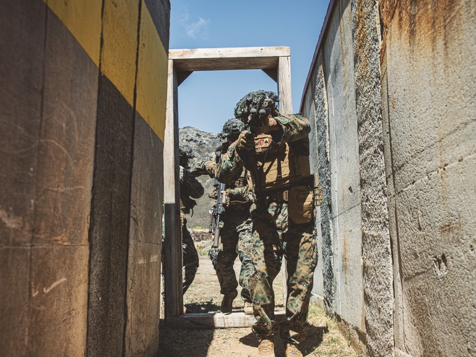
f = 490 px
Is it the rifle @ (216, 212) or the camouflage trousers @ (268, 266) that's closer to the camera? camouflage trousers
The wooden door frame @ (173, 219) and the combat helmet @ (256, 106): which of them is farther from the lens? wooden door frame
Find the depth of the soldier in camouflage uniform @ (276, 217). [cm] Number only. 299.4
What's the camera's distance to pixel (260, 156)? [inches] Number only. 118.5
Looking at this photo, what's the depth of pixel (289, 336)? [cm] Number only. 286.8
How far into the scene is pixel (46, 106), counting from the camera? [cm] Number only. 166.4
